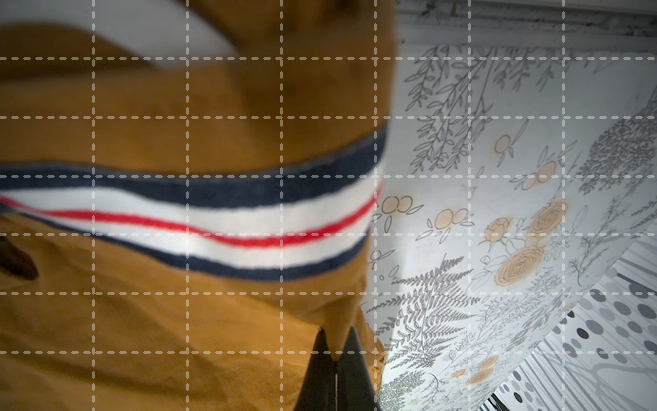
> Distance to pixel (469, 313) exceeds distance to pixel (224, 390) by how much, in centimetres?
7.9 cm behind.
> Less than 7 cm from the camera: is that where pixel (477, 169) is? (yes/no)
No
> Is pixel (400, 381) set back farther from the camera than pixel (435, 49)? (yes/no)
Yes
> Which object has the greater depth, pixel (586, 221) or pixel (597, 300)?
Pixel (597, 300), by depth.
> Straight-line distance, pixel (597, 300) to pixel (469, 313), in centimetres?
Just about 20.8 cm.
